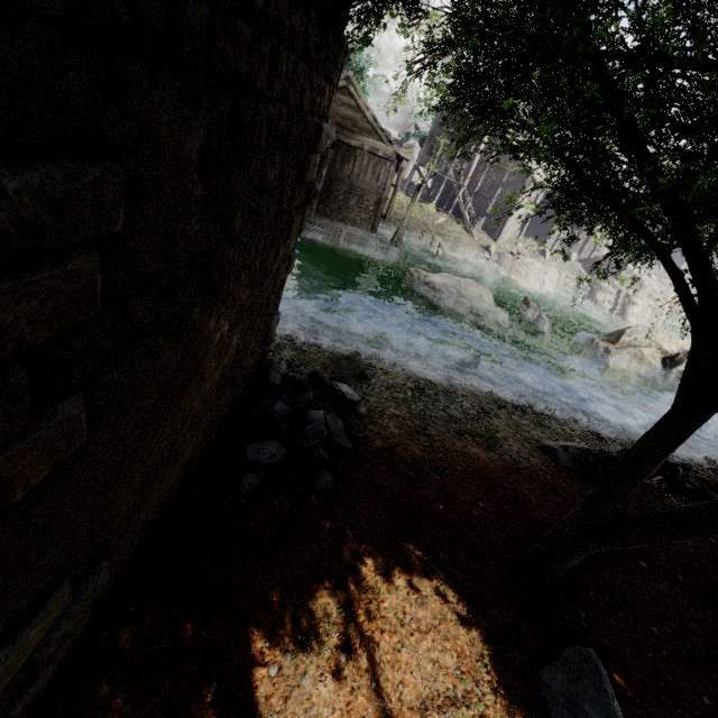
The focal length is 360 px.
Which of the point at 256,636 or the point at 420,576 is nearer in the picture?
the point at 256,636

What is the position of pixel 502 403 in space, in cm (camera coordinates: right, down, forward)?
(496, 154, 1245)

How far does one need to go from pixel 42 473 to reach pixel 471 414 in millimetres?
10035

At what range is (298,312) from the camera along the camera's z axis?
15.2m

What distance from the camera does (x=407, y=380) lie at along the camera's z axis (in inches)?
460

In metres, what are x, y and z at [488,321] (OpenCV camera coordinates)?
(7.62, -2.21, 21.11)

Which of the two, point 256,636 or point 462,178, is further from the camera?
point 462,178

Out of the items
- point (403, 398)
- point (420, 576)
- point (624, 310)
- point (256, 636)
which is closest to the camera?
point (256, 636)

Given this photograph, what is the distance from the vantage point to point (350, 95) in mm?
23562

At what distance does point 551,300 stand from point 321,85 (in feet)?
106

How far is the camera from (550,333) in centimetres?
2234

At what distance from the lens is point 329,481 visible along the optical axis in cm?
598

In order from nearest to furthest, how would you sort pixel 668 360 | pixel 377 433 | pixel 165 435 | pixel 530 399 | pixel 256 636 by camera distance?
1. pixel 165 435
2. pixel 256 636
3. pixel 377 433
4. pixel 530 399
5. pixel 668 360

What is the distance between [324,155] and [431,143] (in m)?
18.7

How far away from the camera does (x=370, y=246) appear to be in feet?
87.0

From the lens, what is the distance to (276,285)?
5961mm

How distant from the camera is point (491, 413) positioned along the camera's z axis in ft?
36.8

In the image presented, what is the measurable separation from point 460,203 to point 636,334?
73.3 ft

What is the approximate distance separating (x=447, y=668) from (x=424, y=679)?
0.33 m

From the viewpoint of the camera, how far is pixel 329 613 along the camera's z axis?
173 inches

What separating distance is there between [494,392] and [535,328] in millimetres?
12213

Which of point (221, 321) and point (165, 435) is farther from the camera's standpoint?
point (221, 321)

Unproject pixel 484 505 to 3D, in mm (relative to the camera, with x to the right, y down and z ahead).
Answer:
(2330, 2727, 6688)
